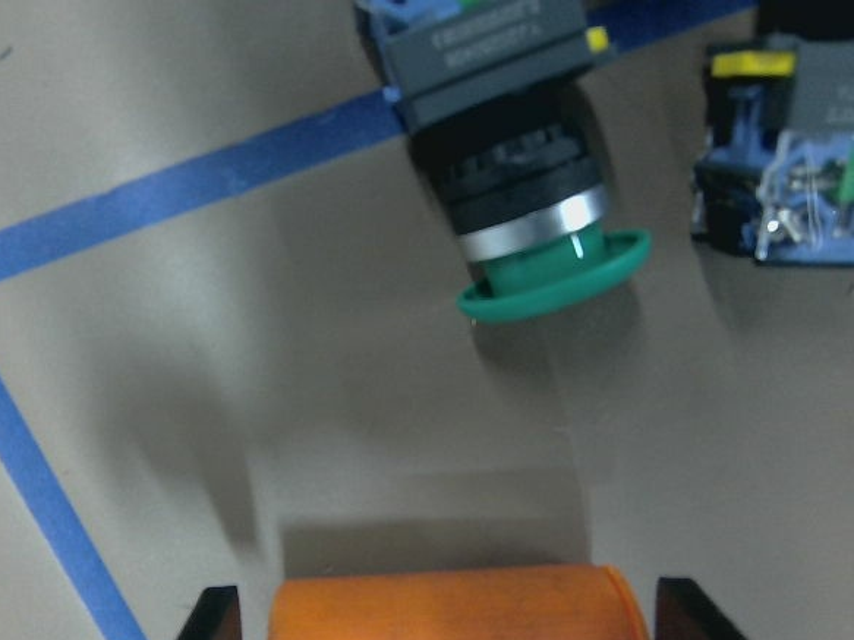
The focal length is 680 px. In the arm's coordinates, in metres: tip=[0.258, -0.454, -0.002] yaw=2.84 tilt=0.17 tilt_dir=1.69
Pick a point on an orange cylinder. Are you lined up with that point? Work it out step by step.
Orange cylinder: pixel (459, 637)
Where the gripper would land: (441, 597)
Offset right in the picture ≈ 0.001 m
Offset up in the picture ≈ 0.003 m
Picture right, in the arm's axes = (cos(yaw), sin(yaw)) = (cos(2.84), sin(2.84)) = (-0.955, 0.297)
Picture up, in the arm's axes = (-sin(yaw), cos(yaw)) = (-0.297, -0.955)
Move = offset right × picture right + offset up × picture up = 0.001 × (-0.955, 0.297) + 0.003 × (-0.297, -0.955) = (-0.002, -0.003) m
Goal = tip + move = (0.258, -0.454) + (-0.002, -0.003) = (0.256, -0.457) m
Distance to move = √((-0.002)² + (-0.003)²) = 0.004 m
Lined up (within 0.02 m)? 0.004 < 0.02, so yes
